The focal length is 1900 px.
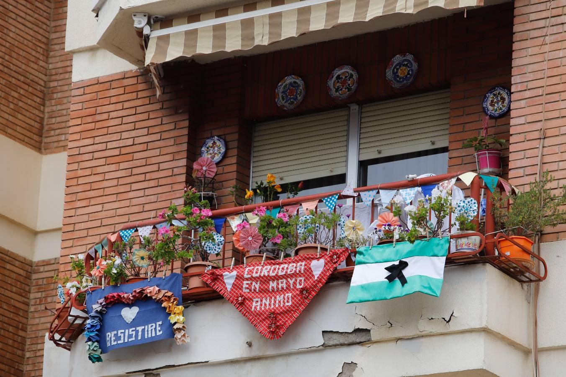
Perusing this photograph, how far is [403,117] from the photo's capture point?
20261mm

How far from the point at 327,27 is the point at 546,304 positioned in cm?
380

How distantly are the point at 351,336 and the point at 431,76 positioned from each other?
4361mm

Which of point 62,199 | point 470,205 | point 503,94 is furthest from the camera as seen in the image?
point 62,199

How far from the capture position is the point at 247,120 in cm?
2178

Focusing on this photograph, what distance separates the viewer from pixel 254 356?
1694 centimetres

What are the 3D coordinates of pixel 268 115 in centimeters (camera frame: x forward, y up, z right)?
(2154, 83, -16)

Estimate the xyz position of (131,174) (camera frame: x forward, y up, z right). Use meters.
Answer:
(21.48, 0.16, -1.71)

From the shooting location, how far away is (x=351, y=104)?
20.9m

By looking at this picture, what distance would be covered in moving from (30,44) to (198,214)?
9.78 m

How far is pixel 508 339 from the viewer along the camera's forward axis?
15.6 meters

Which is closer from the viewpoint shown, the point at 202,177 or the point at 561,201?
the point at 561,201

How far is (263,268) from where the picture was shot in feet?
55.8

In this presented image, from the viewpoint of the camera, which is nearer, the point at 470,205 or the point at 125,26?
the point at 470,205

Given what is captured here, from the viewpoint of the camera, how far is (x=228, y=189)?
21.1 meters

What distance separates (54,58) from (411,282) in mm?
13254

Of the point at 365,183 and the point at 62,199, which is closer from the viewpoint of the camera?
the point at 365,183

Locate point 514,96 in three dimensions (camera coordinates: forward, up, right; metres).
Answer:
(17.35, 0.83, 2.11)

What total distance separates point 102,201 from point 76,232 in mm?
461

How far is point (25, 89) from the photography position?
2682 cm

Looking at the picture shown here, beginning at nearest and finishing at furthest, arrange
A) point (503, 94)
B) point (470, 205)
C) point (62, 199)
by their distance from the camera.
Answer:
point (470, 205)
point (503, 94)
point (62, 199)

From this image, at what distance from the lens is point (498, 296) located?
51.1ft

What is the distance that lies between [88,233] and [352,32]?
3759 millimetres
